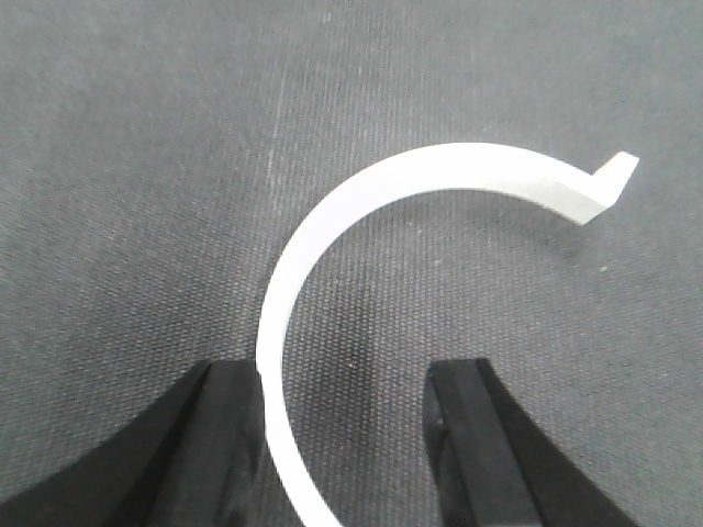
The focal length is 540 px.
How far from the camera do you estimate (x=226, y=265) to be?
208 millimetres

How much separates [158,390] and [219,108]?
12.0cm

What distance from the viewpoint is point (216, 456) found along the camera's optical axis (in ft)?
0.255

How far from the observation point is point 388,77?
0.828ft

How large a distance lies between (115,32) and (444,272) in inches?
7.17

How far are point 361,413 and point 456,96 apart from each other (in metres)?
0.148

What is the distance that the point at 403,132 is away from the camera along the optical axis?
0.788ft

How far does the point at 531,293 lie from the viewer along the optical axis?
0.213m

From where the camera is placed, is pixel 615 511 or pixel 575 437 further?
pixel 575 437

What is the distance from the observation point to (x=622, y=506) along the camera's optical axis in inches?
7.23

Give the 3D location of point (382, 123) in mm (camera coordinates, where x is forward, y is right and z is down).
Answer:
(241, 21, -51)

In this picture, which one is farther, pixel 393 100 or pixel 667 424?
pixel 393 100

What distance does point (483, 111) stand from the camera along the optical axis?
0.248 m

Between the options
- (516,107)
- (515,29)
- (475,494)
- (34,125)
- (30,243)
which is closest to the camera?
(475,494)

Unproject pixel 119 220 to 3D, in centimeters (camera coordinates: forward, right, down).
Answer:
(21.2, -8.4, -0.7)

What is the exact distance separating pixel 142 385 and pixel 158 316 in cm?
2.5

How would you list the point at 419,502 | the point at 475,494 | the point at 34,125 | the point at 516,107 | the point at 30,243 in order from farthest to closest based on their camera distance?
the point at 516,107
the point at 34,125
the point at 30,243
the point at 419,502
the point at 475,494

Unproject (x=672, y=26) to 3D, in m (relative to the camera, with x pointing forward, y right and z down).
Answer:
(0.283, 0.174, -0.109)

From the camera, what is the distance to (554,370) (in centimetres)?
20.1

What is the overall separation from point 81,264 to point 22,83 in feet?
0.298

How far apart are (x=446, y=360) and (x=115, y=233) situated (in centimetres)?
15.2

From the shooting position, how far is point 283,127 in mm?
236

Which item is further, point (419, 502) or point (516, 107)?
point (516, 107)
